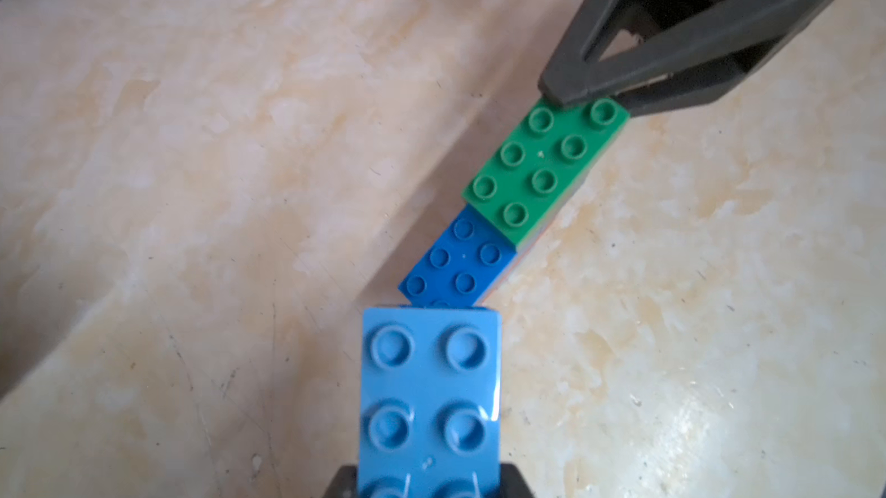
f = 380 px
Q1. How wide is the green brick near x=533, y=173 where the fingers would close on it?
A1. The breadth of the green brick near x=533, y=173 is about 33 mm.

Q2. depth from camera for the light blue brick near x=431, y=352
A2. Looking through the camera, the light blue brick near x=431, y=352 is about 79 mm away.

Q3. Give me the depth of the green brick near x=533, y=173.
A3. Looking through the camera, the green brick near x=533, y=173 is about 150 mm away.

